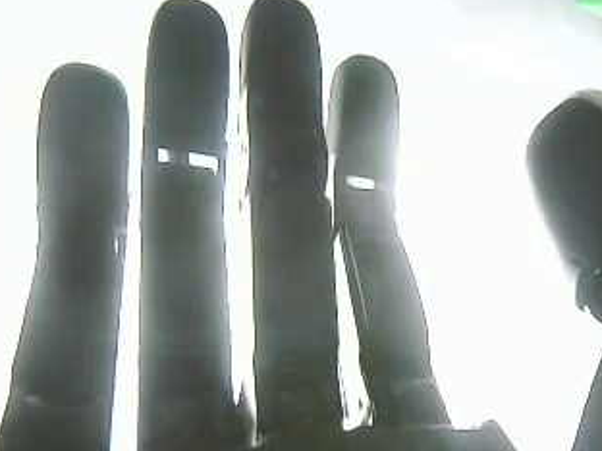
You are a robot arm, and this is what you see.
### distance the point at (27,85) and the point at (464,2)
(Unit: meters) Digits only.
0.254

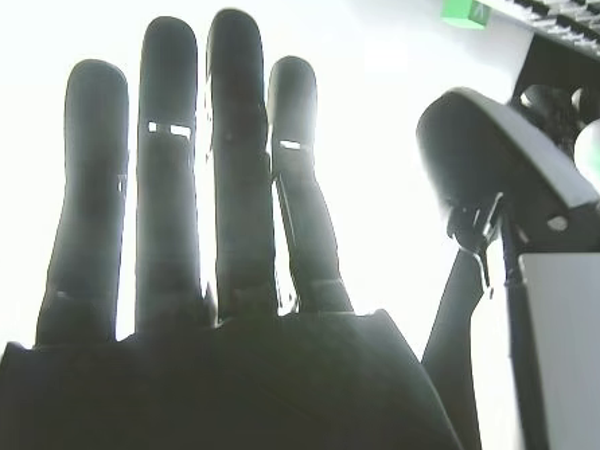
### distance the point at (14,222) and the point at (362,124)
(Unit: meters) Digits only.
0.317

